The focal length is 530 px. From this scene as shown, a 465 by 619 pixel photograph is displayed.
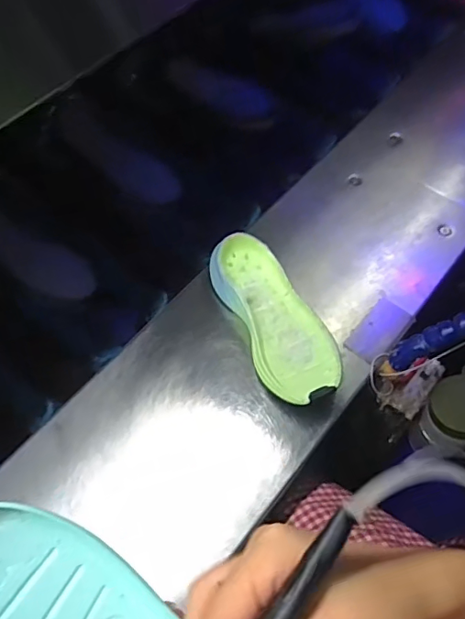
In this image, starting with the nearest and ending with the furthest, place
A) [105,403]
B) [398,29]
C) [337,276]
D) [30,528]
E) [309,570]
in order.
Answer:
[309,570] < [30,528] < [105,403] < [337,276] < [398,29]

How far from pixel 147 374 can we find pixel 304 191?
1.118 feet

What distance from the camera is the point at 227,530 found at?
519 millimetres

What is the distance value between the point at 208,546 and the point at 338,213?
44.9 cm

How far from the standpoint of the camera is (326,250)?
0.685 metres

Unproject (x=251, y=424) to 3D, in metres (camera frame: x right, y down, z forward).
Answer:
(0.021, 0.123, 0.553)

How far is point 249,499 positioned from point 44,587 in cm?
30.0

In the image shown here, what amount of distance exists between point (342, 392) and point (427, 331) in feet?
0.384

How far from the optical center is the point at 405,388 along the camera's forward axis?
641 millimetres

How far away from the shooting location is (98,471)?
536 millimetres

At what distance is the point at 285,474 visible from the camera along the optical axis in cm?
53.4

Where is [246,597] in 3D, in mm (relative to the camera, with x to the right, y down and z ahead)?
(5, 112, 199)

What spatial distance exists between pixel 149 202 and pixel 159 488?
40.6 cm

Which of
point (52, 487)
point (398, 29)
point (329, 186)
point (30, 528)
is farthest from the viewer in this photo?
point (398, 29)

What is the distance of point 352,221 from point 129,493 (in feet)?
1.452

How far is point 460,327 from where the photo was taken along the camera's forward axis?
483mm

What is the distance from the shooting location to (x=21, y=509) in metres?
0.258

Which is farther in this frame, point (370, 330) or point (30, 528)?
point (370, 330)

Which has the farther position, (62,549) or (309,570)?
(62,549)

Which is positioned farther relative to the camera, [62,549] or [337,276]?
[337,276]

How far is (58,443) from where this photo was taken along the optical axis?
548 millimetres

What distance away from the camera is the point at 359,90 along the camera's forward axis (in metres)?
0.948

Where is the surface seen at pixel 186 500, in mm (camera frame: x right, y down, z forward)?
(-47, 195, 530)
